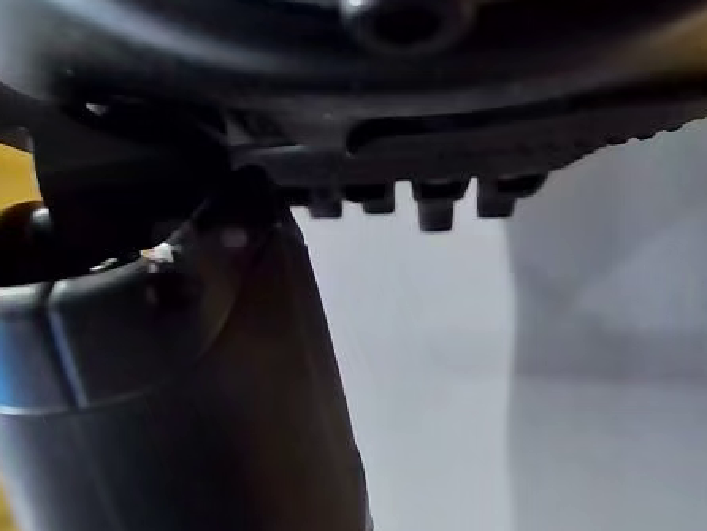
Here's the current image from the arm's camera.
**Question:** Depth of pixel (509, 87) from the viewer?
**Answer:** around 6.3cm

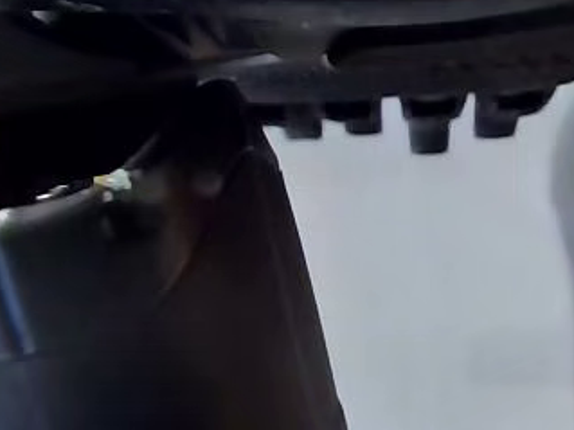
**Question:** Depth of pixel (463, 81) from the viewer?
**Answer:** around 8.1cm

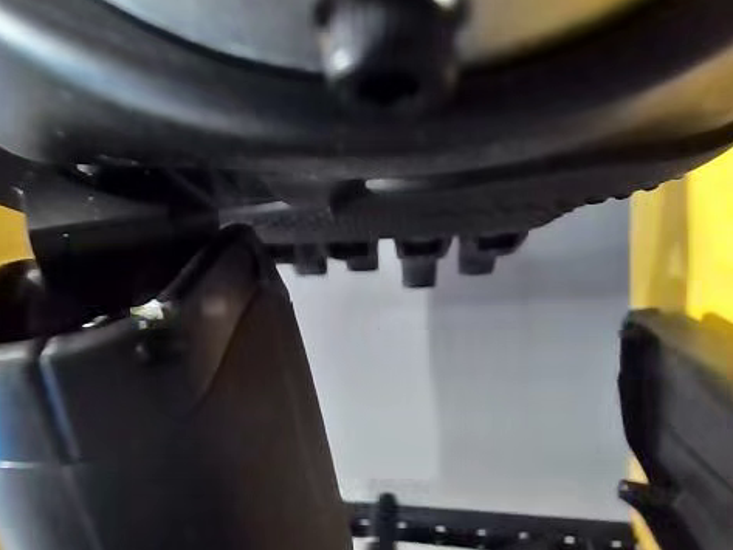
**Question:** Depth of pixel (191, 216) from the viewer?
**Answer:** around 6.6cm

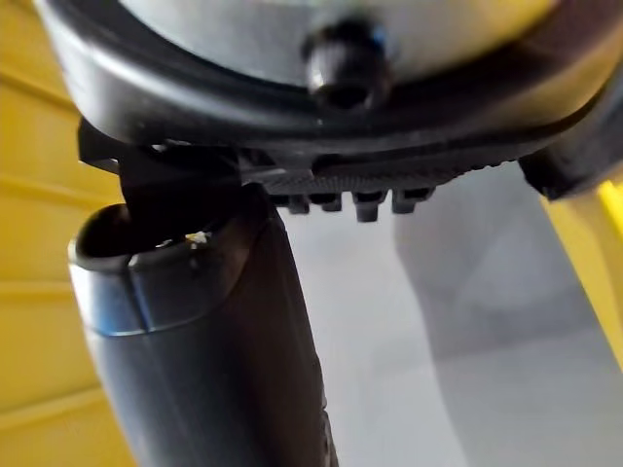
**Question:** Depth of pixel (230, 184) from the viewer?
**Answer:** around 6.9cm

